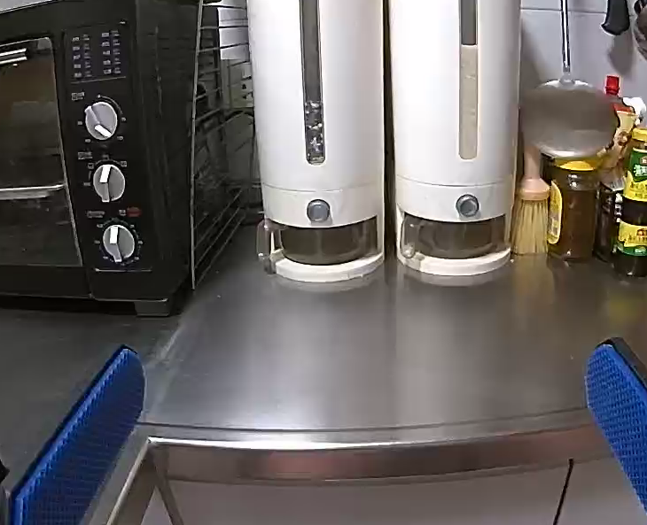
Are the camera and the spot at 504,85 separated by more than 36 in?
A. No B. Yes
A. No
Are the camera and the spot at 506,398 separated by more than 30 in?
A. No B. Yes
A. No
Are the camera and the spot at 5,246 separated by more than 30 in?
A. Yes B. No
B. No
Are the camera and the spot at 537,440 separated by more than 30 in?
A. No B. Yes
A. No
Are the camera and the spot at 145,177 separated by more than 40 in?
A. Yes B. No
B. No
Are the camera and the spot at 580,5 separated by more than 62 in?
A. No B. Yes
A. No
